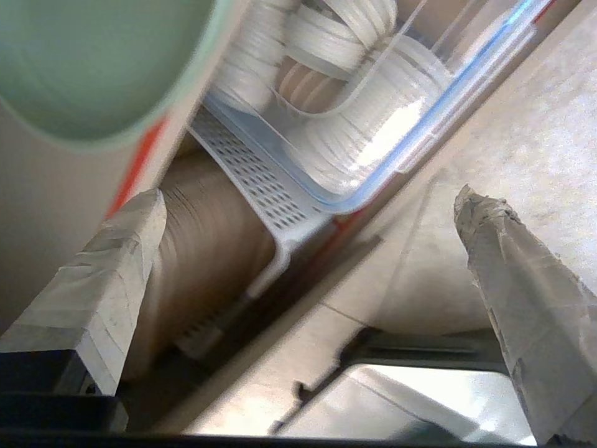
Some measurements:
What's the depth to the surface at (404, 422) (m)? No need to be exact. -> 0.47 m
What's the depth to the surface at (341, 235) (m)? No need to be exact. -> 0.62 m
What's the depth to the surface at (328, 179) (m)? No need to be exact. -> 0.39 m
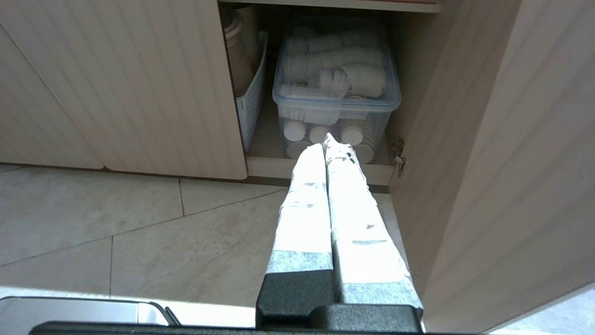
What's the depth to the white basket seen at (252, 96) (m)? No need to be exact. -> 0.81 m
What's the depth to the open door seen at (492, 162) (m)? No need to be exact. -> 0.42 m
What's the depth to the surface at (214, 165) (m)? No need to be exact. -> 0.83 m
